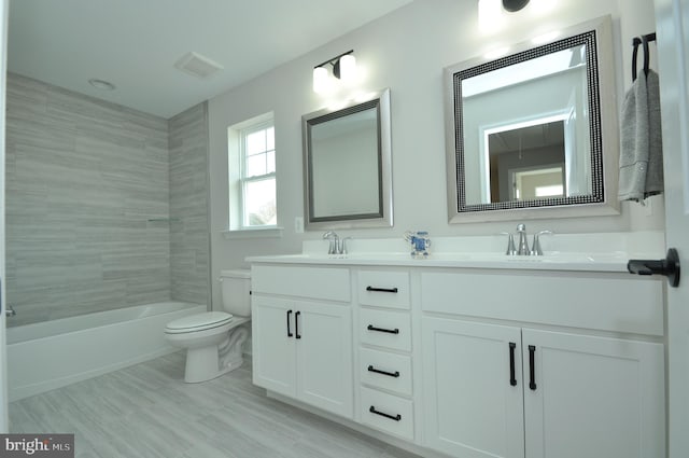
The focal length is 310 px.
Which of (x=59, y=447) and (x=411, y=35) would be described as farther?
(x=411, y=35)

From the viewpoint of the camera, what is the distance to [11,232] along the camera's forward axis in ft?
8.22

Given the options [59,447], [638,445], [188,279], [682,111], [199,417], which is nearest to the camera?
[682,111]

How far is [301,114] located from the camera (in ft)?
7.88

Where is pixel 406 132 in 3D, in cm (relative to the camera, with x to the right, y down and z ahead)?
(37, -59, 190)

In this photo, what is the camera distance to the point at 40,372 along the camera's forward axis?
87.1 inches

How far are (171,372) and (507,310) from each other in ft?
8.31

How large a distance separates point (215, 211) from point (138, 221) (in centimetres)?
93

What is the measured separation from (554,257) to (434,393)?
0.78 meters

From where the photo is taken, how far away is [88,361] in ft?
7.98

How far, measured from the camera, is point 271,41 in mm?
2232

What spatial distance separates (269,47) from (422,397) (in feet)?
7.95

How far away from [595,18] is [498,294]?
4.27ft

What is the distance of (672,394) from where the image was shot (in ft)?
2.03

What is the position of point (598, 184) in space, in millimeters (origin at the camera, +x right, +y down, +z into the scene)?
(1115, -194, 1386)

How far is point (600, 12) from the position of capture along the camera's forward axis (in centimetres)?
139

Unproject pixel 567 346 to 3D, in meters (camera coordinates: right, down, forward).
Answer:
(0.75, 0.40, 1.06)

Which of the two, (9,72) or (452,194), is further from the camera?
(9,72)

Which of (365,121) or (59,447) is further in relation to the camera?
(365,121)

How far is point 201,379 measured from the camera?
231 cm

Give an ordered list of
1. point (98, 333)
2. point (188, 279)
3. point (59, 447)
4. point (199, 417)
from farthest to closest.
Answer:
point (188, 279)
point (98, 333)
point (199, 417)
point (59, 447)

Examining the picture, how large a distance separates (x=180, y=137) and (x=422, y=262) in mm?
3171

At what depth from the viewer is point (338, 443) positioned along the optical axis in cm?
158
